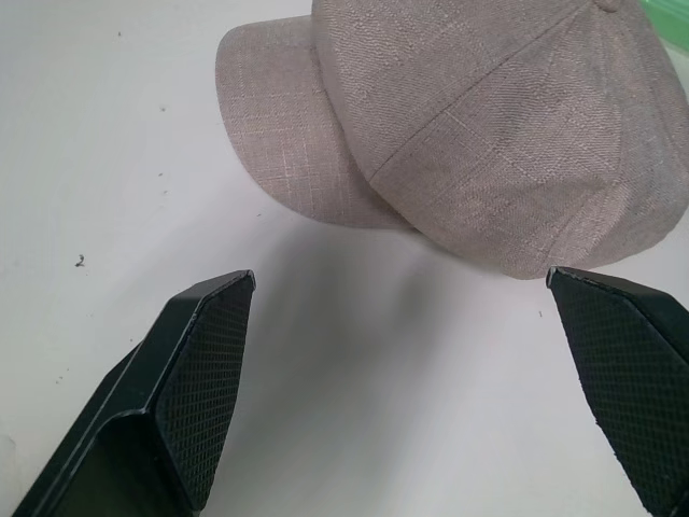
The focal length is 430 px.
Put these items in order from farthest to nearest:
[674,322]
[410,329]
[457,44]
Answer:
[410,329] > [457,44] > [674,322]

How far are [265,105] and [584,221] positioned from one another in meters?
0.139

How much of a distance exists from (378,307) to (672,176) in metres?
0.121

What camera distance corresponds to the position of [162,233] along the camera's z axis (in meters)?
0.176

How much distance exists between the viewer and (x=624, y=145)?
0.444ft

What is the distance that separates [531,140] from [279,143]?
10.3 cm

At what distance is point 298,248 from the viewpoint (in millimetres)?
186

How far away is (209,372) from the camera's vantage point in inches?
2.91

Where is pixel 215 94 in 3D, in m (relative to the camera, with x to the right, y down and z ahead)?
(-0.058, -0.078, 0.201)

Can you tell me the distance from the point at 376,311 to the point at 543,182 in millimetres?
83

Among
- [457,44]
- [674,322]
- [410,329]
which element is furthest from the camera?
[410,329]

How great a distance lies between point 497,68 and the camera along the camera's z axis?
0.130m

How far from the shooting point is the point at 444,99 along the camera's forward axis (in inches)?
5.22

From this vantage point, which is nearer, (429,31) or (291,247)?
(429,31)

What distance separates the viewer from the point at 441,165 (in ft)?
0.463

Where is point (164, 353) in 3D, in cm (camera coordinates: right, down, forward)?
(-2.7, 1.5, 6.4)

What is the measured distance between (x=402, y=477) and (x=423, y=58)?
0.490ft

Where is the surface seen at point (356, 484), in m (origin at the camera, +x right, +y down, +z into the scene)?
(0.007, 0.083, 0.155)

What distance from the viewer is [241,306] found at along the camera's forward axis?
0.094 metres

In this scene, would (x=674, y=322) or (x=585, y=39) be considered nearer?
(x=674, y=322)

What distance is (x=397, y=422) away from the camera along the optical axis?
0.169 metres

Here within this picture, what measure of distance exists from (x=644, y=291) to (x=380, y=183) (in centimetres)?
9.6

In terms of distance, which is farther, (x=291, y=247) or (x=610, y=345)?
(x=291, y=247)
